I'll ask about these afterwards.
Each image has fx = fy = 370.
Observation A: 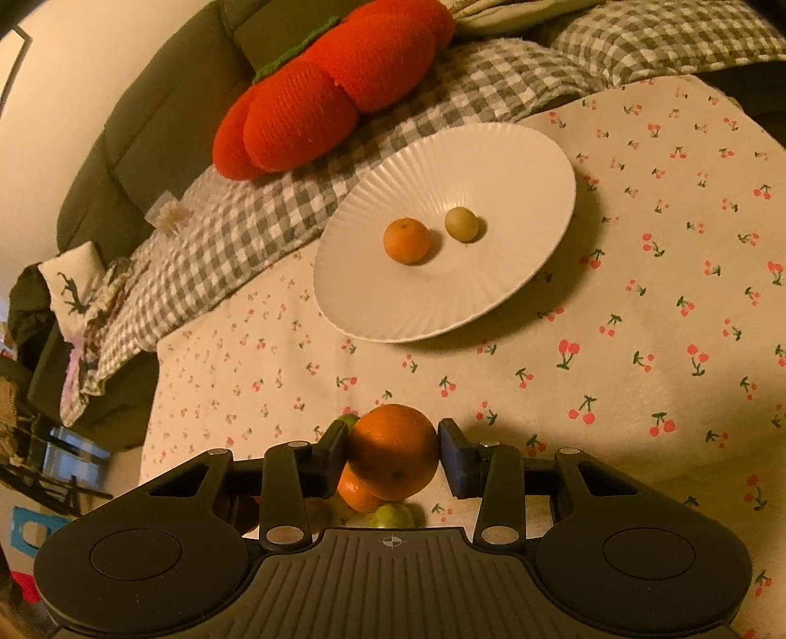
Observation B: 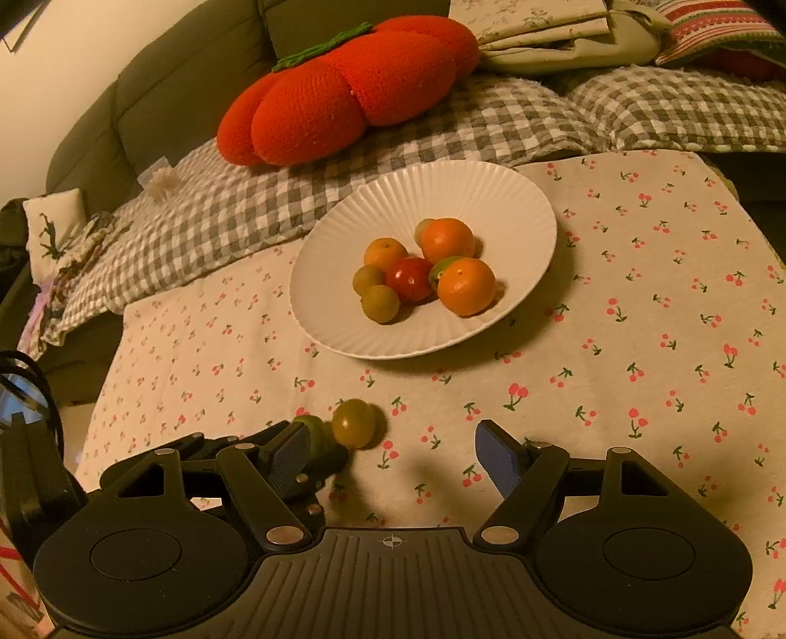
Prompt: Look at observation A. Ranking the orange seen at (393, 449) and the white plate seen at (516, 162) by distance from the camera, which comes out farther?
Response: the white plate

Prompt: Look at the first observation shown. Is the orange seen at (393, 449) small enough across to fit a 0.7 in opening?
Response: no

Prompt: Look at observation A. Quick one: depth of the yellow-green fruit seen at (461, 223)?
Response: 10.1 in

